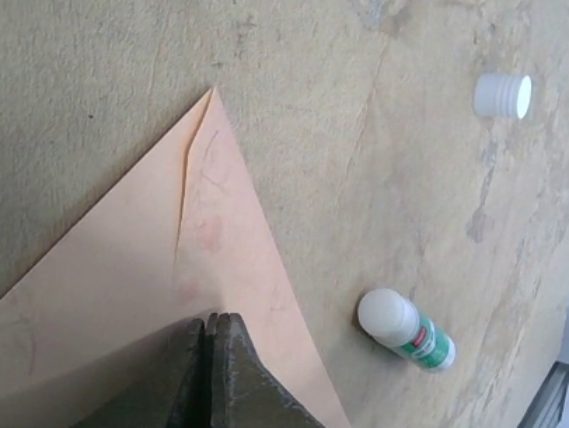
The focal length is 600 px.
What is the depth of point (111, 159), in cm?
12.1
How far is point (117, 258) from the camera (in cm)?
12.5
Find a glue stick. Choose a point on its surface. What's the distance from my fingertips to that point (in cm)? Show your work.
Where the fingertips would meet: at (213, 323), depth ≈ 14.8 cm
Glue stick: at (395, 323), depth ≈ 21.6 cm
Forward = object depth − fingertip depth = 21.6 − 14.8 = 6.8 cm
Right of the fingertips ≈ 6.2 cm
Down from the fingertips ≈ 1.1 cm
Total distance = √(forward² + right² + down²) = √(6.8² + 6.2² + 1.1²) = 9.3 cm
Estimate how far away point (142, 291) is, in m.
0.134
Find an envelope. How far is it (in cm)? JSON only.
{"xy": [164, 260], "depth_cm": 13.7}
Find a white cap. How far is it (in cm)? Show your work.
Location: (502, 89)
Edges: (474, 94), (530, 97)
Size in pixels = √((530 − 474)² + (97 − 94)²) = 56 px
Actual size ≈ 2.4 cm
Distance from the camera = focal length × actual size / size in pixels = 600 × 2.4 / 56 = 25.7 cm
